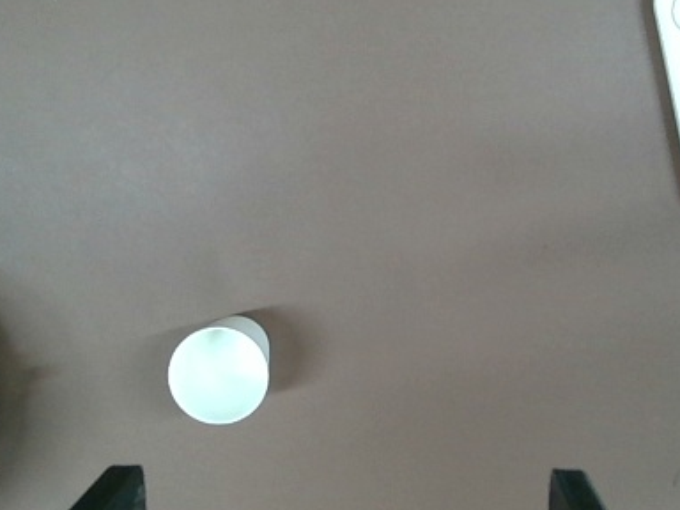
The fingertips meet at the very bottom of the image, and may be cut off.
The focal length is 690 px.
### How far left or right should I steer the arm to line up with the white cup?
Left 11.8 cm

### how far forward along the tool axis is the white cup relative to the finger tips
~35.0 cm

